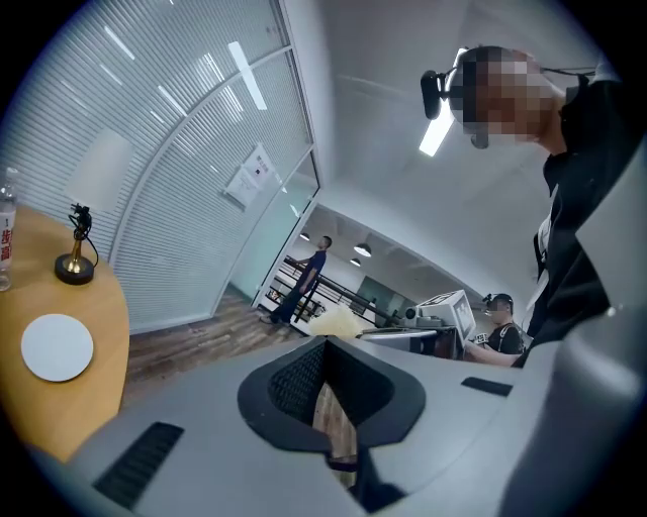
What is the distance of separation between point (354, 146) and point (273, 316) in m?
2.951

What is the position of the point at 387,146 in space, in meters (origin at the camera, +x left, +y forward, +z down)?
(-0.896, 1.762, -1.601)

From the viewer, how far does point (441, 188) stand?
182.1 centimetres

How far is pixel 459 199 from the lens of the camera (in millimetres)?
1760

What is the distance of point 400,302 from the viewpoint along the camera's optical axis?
394.2 centimetres

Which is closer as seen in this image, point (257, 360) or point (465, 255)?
point (257, 360)

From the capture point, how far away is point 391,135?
5.195 ft

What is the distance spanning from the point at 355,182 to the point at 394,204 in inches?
31.83

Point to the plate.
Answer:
[58,345]

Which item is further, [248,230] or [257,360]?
[248,230]

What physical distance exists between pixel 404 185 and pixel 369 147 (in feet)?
2.673

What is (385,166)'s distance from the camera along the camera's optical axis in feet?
6.715

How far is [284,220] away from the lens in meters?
1.971

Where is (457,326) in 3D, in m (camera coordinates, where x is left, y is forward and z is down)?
(-0.174, 0.152, 0.087)

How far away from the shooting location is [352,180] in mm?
2549

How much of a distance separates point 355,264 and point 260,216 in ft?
10.156

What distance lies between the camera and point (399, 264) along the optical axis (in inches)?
151.37

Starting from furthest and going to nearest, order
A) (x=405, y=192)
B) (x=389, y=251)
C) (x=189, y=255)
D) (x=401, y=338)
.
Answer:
(x=389, y=251) > (x=405, y=192) > (x=189, y=255) > (x=401, y=338)
